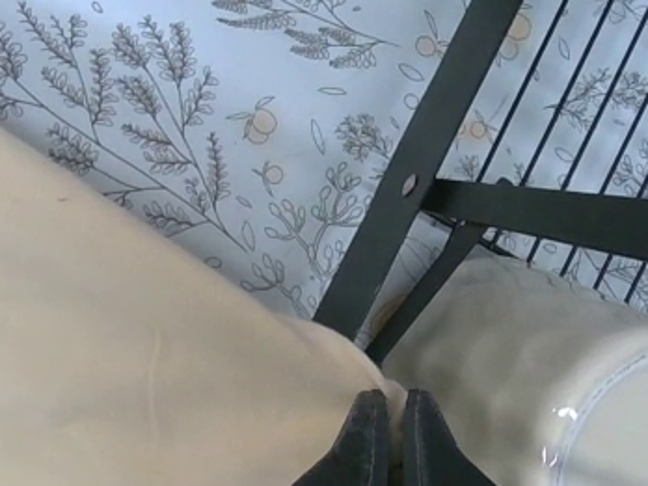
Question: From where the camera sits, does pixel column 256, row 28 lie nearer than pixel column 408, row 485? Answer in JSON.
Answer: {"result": false}

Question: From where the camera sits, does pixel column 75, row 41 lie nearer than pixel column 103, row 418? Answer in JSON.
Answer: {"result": false}

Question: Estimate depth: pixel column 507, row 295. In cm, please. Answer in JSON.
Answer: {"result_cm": 25}

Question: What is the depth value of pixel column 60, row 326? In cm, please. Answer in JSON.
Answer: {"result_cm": 24}

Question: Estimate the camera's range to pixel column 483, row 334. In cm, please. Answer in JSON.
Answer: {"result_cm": 24}

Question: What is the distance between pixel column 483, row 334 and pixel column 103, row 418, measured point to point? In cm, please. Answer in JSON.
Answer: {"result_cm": 12}

